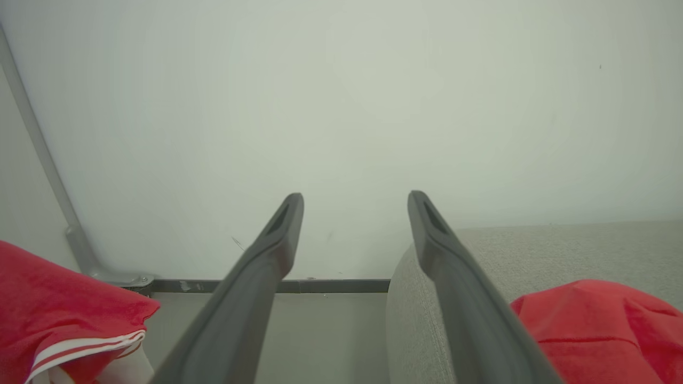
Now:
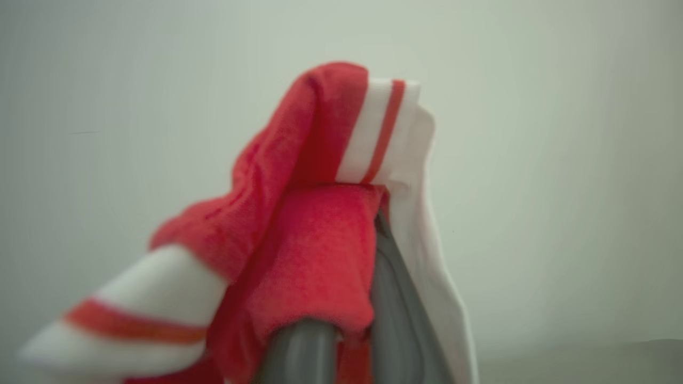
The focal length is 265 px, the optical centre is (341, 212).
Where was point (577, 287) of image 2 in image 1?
out of view
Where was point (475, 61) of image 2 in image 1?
out of view
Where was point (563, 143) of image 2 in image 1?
out of view
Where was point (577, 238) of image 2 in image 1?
out of view
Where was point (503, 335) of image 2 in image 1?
[635, 206]
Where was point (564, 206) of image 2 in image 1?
out of view
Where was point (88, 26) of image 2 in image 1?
out of view
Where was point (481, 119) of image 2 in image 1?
out of view
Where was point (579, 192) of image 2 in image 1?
out of view
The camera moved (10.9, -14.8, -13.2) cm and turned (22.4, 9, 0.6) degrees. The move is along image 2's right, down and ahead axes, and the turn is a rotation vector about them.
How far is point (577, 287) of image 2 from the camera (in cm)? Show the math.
Match in image 1: out of view, so can't triangulate
Depth ≈ 78.8 cm
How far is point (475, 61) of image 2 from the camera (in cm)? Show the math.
Match in image 1: out of view, so can't triangulate
Depth ≈ 70.9 cm
